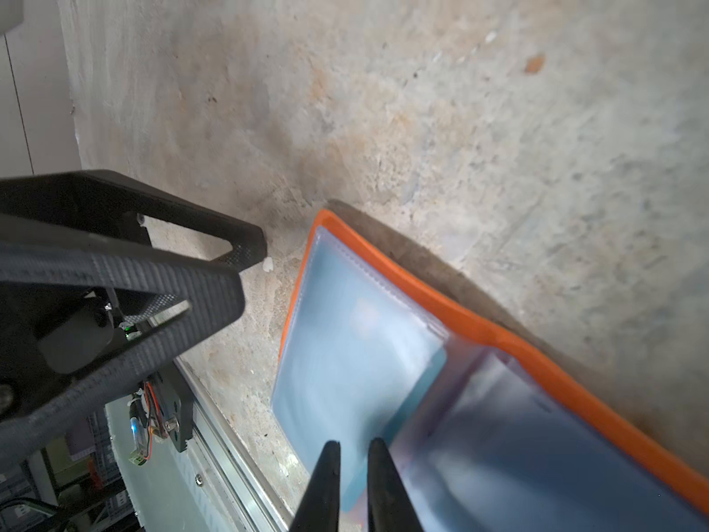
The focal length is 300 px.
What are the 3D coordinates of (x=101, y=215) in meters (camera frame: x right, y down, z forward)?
(-0.106, -0.020, 0.125)

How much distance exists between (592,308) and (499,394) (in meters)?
0.027

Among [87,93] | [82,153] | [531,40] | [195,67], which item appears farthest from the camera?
[82,153]

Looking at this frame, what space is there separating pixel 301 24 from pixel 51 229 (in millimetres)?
97

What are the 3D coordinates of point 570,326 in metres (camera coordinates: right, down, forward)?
(0.049, 0.013, 0.068)

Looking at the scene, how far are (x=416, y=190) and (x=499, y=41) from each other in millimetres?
35

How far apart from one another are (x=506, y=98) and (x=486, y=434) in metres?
0.075

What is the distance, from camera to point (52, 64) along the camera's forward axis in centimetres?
38.2

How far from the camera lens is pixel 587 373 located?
0.219 feet

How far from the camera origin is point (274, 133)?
12.8 cm

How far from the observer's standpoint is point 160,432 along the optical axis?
0.261m

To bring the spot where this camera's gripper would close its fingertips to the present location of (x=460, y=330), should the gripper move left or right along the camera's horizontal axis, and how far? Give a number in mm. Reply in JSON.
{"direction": "right", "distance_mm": 30}

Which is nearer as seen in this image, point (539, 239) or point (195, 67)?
point (539, 239)

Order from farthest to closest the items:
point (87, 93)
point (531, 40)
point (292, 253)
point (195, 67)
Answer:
point (87, 93)
point (195, 67)
point (292, 253)
point (531, 40)

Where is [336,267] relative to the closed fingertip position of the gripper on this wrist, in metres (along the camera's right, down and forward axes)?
(-0.004, -0.056, 0.009)

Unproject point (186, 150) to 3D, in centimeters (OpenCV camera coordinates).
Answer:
(-10.2, -6.5, 18.4)

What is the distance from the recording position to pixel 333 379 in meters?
0.105

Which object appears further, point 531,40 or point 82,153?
point 82,153

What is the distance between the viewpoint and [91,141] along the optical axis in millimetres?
338

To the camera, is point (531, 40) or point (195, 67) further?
point (195, 67)

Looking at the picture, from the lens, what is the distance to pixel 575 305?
67mm

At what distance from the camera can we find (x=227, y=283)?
3.45 inches

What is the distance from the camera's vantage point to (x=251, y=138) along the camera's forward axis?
13.9 centimetres

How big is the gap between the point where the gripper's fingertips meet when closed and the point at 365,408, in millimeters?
15

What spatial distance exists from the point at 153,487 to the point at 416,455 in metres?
0.495

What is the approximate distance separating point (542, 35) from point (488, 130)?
0.018 meters

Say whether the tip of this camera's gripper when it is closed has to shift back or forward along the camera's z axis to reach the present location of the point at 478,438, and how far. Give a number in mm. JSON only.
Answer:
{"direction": "back", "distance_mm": 18}
